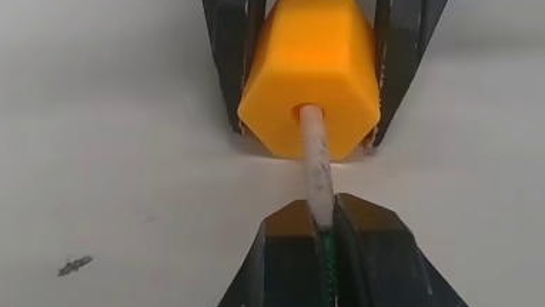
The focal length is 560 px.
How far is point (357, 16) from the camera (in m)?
0.13
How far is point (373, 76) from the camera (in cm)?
12.7
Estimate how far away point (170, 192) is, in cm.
12.7
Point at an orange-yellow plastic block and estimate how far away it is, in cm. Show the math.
Pixel: (316, 47)
Edges: (250, 75), (374, 75)
Size in the image = 374 - 250 = 124 px
Actual size ≈ 2.8 cm
Distance = focal length · actual size / size in the image = 560 · 2.8 / 124 = 12.6 cm
